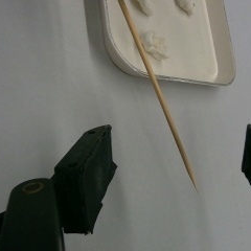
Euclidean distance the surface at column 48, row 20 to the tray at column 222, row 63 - 17.2 cm
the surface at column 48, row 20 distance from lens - 14.5 cm
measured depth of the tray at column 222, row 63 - 23.0 cm
